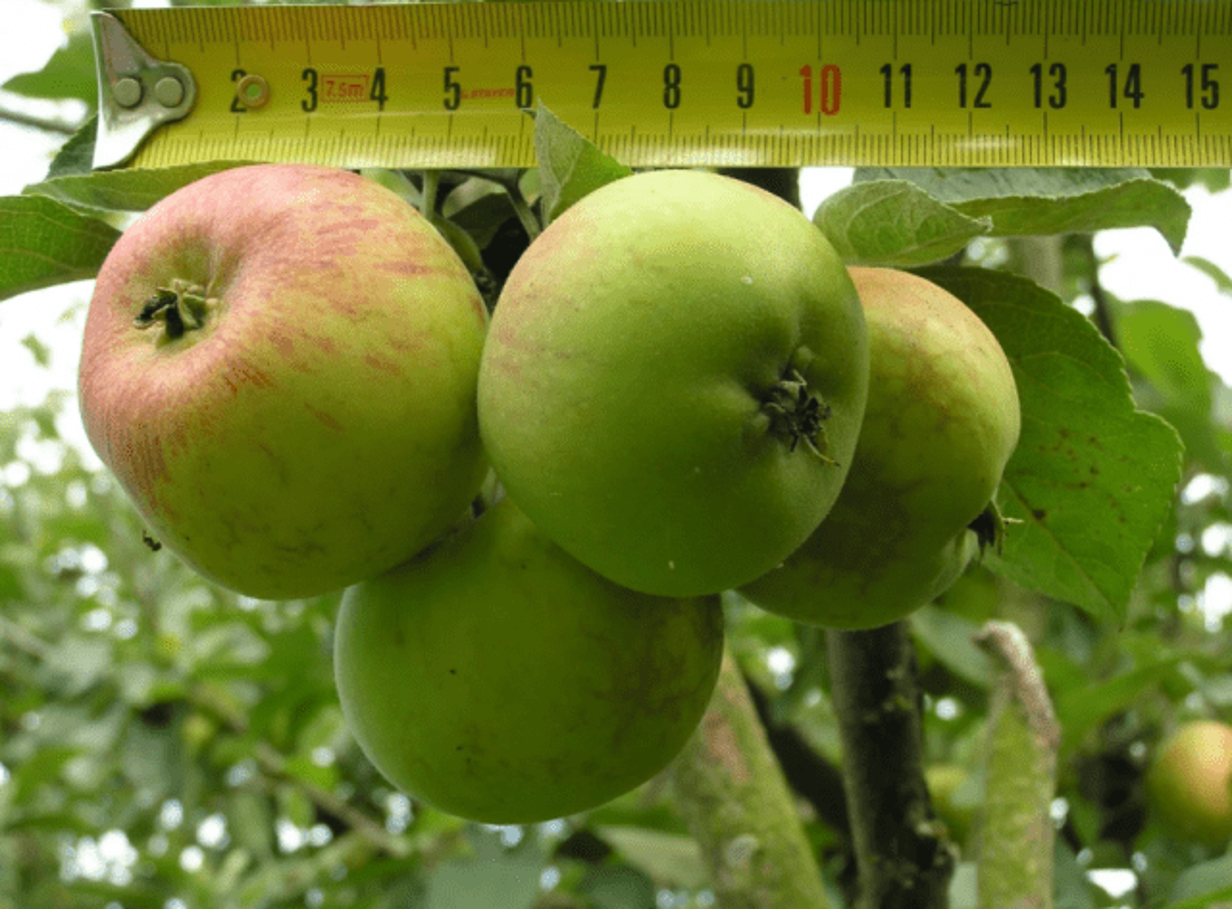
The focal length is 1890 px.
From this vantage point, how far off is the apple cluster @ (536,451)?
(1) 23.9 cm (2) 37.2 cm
(1) 23.9 cm
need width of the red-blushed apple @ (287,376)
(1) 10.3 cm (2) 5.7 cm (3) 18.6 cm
(2) 5.7 cm
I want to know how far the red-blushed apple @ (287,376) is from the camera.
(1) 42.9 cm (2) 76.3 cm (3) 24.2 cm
(3) 24.2 cm
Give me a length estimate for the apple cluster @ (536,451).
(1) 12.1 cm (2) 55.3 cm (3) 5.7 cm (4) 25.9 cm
(1) 12.1 cm
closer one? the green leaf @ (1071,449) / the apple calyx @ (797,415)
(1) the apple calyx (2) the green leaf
(1) the apple calyx
